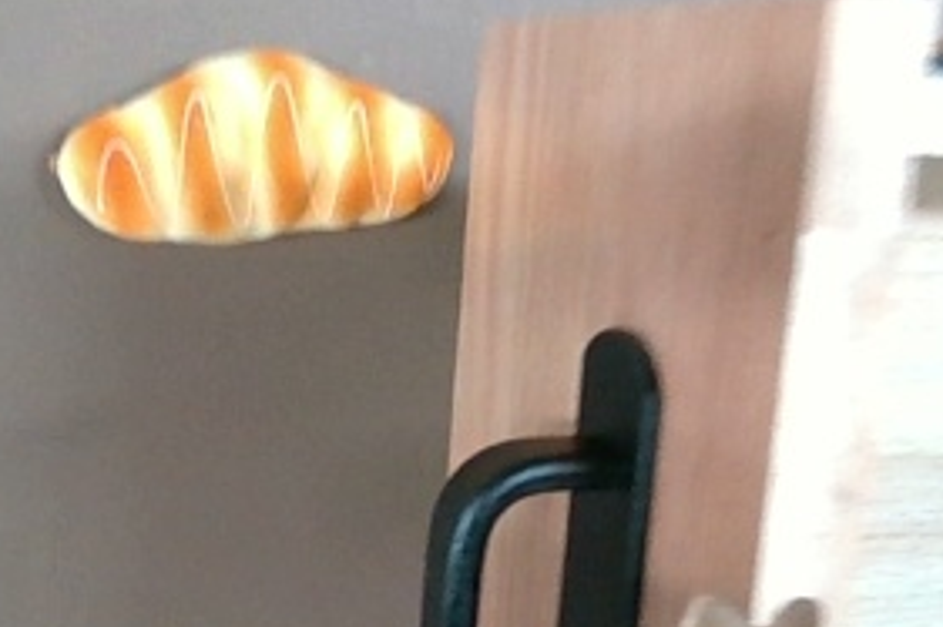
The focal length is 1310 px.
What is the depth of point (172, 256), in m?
0.464
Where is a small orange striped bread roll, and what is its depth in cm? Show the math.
Position in the image: (253, 149)
Opposite edges: (62, 145), (451, 145)
Apparent span = 451 - 62 = 389 px
Real span: about 13.3 cm
Distance = focal length * real span / apparent span = 1310 * 13.3 / 389 = 44.8 cm
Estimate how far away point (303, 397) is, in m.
0.489
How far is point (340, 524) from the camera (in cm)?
50.4
